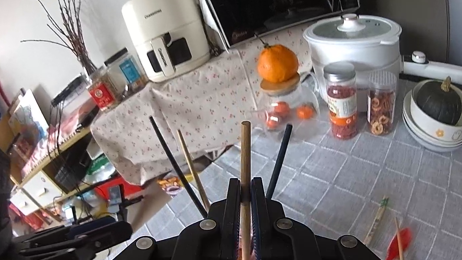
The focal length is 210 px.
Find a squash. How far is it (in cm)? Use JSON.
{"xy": [277, 60], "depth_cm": 35.5}
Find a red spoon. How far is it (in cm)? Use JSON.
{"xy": [406, 235], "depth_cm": 20.1}
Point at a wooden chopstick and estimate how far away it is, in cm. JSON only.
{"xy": [199, 185], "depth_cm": 22.5}
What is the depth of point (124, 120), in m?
0.614
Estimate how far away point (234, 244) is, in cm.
7.0
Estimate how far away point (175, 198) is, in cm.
42.6
